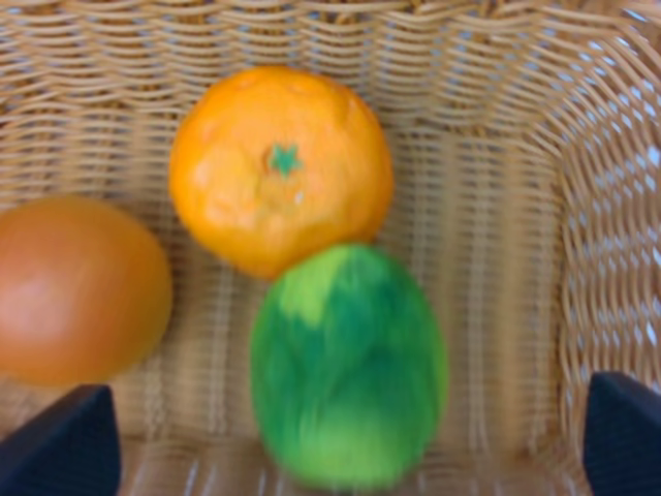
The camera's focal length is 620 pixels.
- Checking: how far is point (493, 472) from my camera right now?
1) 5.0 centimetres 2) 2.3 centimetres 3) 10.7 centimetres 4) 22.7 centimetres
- 4)
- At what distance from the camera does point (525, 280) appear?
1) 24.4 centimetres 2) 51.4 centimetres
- 1)
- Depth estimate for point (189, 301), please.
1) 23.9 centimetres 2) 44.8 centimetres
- 1)
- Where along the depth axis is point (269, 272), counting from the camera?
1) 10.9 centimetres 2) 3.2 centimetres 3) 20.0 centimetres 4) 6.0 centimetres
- 3)
